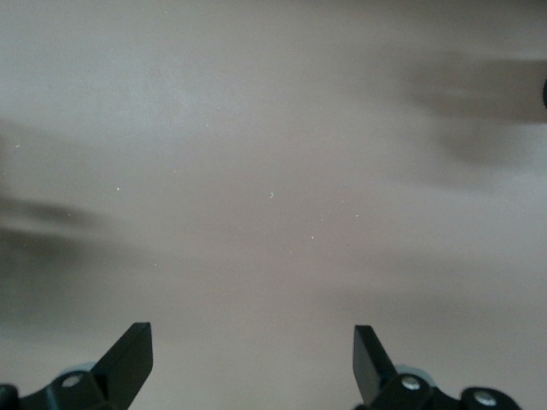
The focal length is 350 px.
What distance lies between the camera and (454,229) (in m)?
0.571

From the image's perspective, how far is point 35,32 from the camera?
1.850ft

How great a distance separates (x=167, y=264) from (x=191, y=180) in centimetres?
15.7

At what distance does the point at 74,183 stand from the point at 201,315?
1.050 feet

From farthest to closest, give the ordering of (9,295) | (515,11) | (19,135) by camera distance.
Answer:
(9,295)
(19,135)
(515,11)

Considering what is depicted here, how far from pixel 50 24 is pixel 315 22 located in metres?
0.427

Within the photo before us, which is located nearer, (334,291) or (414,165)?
(414,165)

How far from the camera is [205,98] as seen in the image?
22.17 inches

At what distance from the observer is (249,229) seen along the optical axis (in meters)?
0.592

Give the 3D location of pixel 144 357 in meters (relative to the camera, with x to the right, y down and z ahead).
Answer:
(-0.054, 0.064, 0.144)

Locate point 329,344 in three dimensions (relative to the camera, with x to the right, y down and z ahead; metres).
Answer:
(0.101, 0.252, 0.614)

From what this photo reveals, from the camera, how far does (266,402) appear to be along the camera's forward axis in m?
0.638

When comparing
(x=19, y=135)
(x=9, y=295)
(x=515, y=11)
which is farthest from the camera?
(x=9, y=295)

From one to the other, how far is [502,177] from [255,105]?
0.421 m

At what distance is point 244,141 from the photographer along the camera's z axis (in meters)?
0.570

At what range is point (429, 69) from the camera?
1.759 feet

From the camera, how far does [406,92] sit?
1.783 feet

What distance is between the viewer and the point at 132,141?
0.581 meters

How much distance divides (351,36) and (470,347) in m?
0.568

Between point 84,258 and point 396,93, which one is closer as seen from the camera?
point 396,93

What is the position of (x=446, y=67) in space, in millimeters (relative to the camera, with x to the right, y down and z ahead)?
(272, -217, 534)

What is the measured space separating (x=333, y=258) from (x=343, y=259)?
1.7 centimetres
